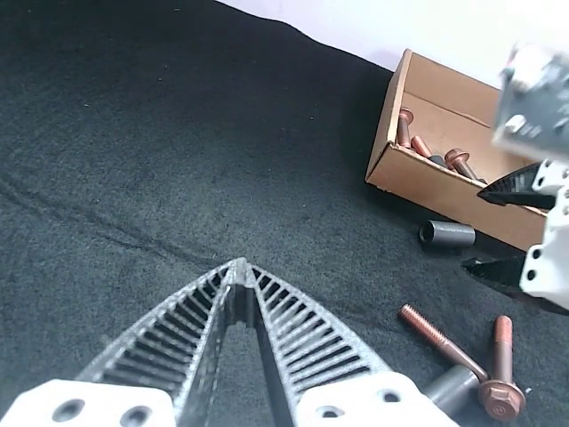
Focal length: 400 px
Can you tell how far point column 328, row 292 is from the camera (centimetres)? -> 29.2 centimetres
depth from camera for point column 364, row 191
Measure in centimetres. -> 37.7 centimetres
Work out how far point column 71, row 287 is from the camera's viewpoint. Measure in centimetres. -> 24.8 centimetres
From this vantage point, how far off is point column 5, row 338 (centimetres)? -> 21.6 centimetres
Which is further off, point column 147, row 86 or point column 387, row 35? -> Point column 387, row 35
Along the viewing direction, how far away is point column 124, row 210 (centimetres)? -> 29.5 centimetres
